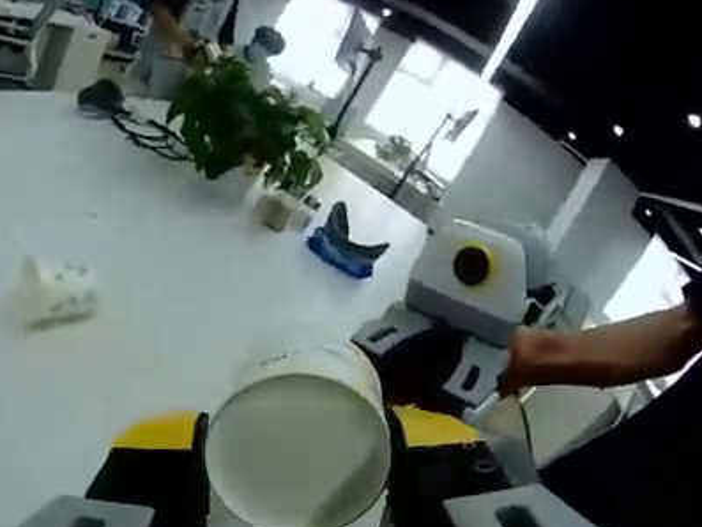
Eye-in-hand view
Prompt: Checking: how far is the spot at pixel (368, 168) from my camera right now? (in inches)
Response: 140.5 in

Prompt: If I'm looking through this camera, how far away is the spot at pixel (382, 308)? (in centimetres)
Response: 86.4 cm

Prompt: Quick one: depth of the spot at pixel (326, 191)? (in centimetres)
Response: 141.6 cm

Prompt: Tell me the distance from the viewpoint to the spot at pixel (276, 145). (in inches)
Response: 29.6 in

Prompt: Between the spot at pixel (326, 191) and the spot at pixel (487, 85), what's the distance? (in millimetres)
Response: 4951 mm

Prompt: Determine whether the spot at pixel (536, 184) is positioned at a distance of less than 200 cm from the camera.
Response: no

